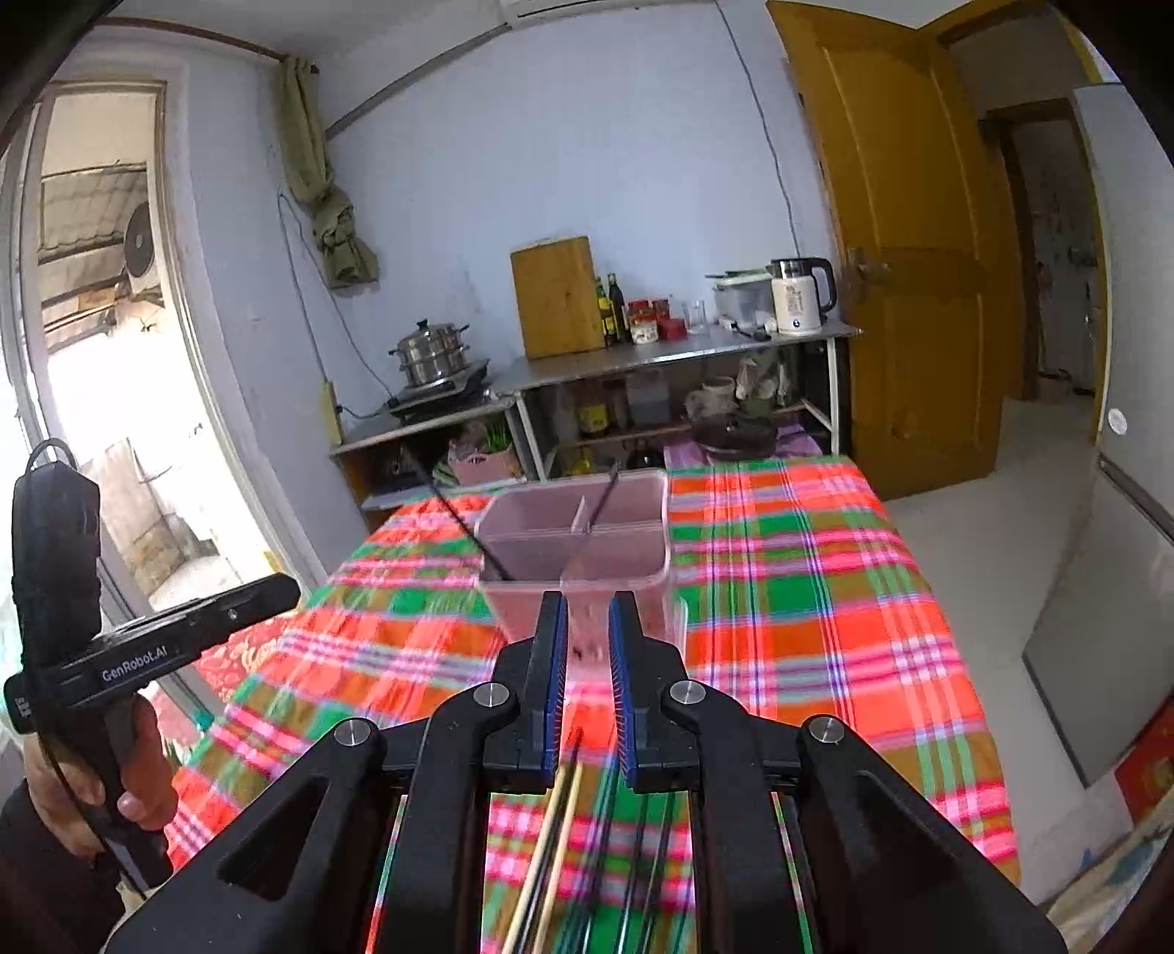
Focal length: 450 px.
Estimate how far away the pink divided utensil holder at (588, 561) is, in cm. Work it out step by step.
True span ≈ 15.0 cm
Edges: (477, 581), (670, 566)
Span in the image = √((670 − 477)² + (581 − 566)²) = 194 px
Distance = focal length × true span ÷ span in the image = 450 × 15.0 ÷ 194 = 34.8 cm
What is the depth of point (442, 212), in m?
1.505
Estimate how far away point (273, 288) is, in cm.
117.6
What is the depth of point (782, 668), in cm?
31.3
